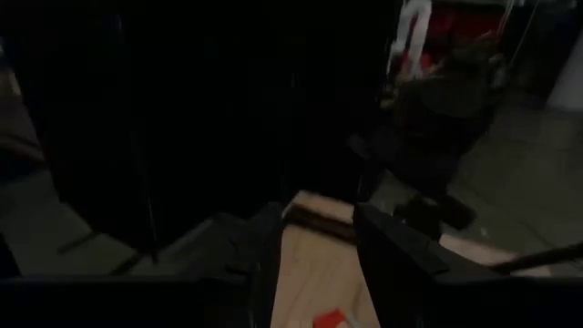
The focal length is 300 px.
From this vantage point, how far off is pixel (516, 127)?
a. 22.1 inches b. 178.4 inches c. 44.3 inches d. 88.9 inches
b.
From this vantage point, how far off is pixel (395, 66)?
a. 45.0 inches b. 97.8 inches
b.
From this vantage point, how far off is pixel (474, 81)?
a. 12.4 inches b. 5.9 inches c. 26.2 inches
a.
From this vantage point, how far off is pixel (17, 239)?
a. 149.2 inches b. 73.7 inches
b.
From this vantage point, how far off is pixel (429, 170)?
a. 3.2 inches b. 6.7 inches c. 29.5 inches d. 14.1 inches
d.
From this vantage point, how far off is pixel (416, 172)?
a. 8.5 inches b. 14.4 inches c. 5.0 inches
b.
